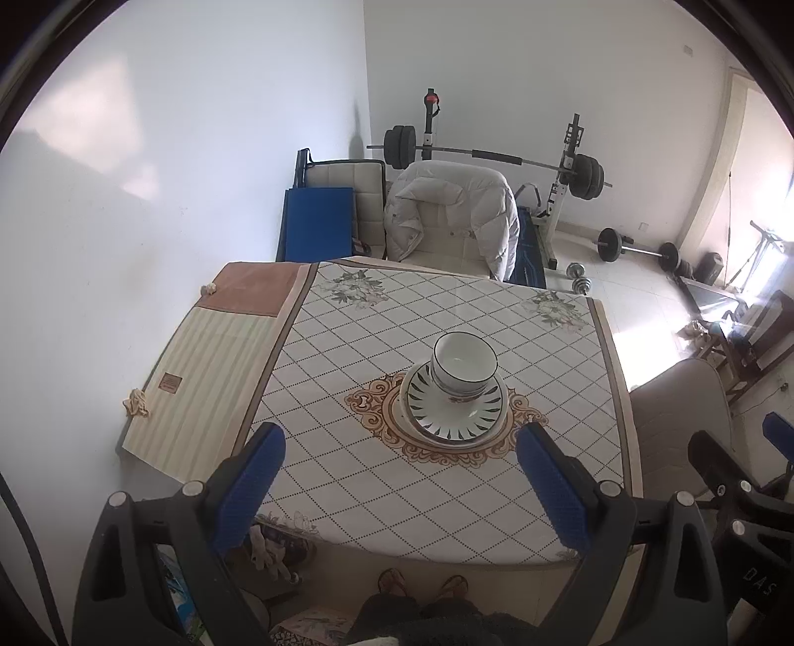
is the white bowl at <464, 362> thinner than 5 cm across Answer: no
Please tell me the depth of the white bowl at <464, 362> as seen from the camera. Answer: Close to 50.9 cm.
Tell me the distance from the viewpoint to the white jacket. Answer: It's about 112.8 cm away.
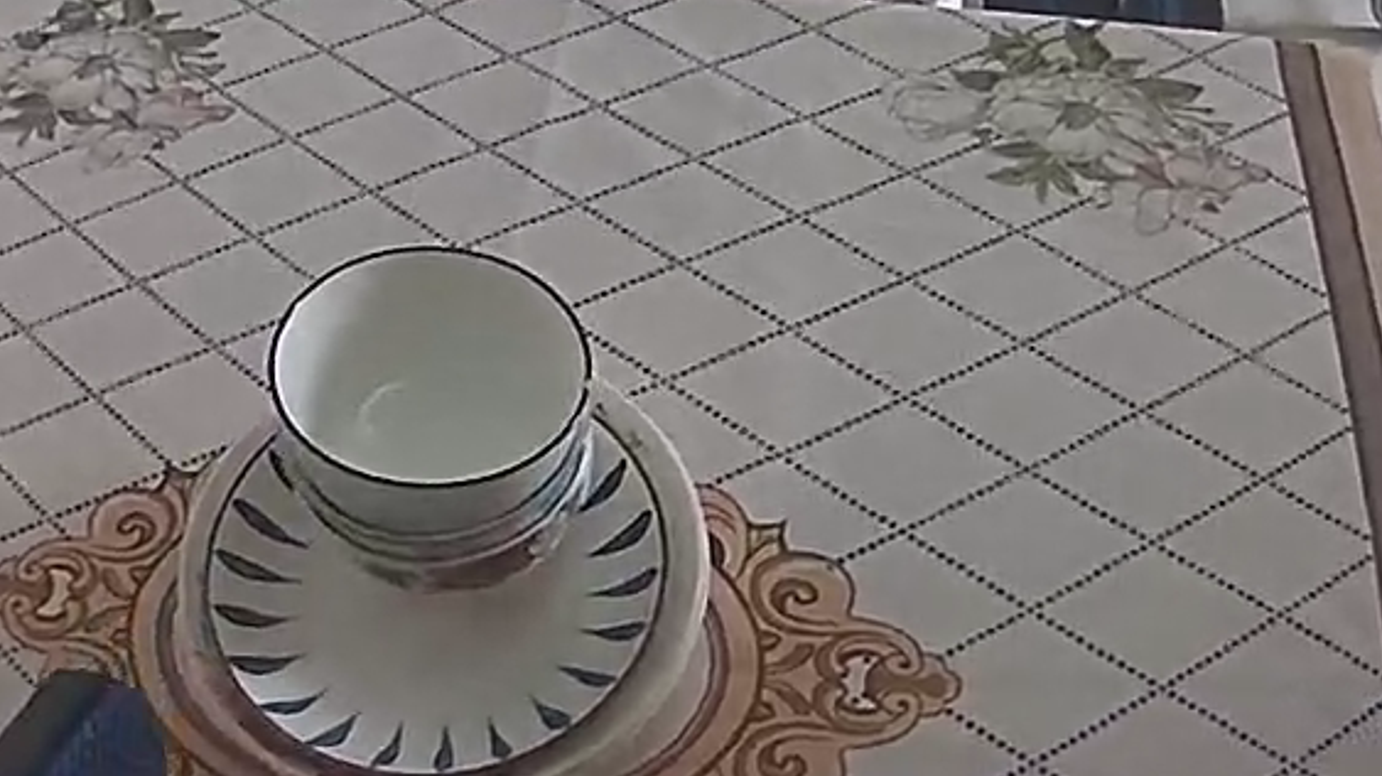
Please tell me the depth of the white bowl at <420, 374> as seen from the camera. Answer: Close to 52.5 cm.
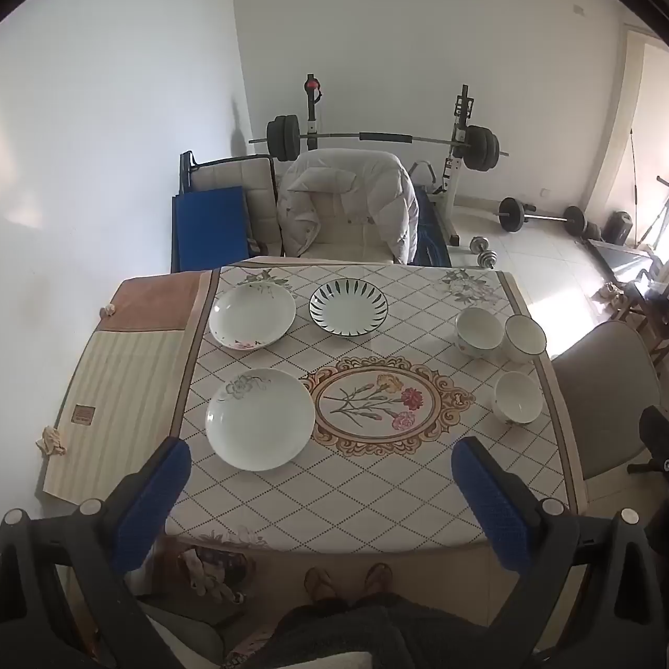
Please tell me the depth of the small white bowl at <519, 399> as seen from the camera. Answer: Close to 56.9 cm.
